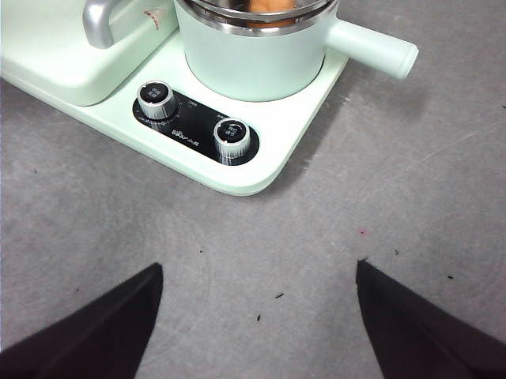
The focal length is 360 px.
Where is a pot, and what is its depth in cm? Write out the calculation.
Location: (250, 55)
Edge pixels: (184, 50), (417, 50)
Apparent span = 417 - 184 = 233 px
Real span ~ 21.9 cm
Depth = focal length * real span / apparent span = 360 * 21.9 / 233 = 33.8 cm
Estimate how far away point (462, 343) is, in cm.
7.4
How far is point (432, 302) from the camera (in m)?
0.331
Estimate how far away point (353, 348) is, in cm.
31.0
